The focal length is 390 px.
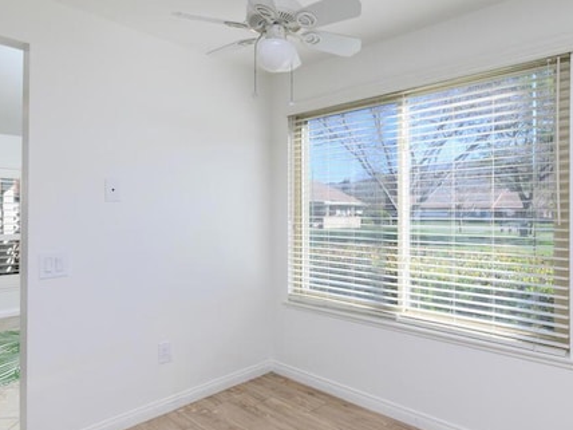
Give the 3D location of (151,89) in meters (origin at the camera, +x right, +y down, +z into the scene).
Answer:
(-0.86, -0.81, 2.56)

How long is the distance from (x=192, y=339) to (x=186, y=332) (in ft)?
0.23

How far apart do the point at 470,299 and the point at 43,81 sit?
2603 mm

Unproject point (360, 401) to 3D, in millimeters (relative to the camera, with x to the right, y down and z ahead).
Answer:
(504, 1249, 2622)

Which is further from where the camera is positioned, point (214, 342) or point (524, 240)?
point (214, 342)

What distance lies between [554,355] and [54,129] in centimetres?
281

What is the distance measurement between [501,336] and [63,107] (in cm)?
266

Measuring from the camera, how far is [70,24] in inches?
87.2

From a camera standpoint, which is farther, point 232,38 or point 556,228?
point 232,38

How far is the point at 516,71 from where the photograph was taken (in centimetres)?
197

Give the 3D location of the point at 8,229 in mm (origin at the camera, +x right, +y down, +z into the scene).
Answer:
(-3785, 199, 5593)

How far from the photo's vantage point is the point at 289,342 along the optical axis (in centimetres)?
312

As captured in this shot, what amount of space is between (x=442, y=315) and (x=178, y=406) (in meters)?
1.82

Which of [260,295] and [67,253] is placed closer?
[67,253]

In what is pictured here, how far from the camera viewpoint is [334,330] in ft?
9.21

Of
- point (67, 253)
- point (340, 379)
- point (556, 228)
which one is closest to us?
point (556, 228)

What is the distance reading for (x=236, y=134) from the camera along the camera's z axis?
3.03 metres

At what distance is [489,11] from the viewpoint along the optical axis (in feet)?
6.70

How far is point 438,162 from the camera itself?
2.28 m

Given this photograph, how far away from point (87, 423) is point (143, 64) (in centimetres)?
215

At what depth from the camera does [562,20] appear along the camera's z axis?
180cm

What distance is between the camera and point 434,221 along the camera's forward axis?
2315mm

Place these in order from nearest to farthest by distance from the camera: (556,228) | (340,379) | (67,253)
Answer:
(556,228), (67,253), (340,379)
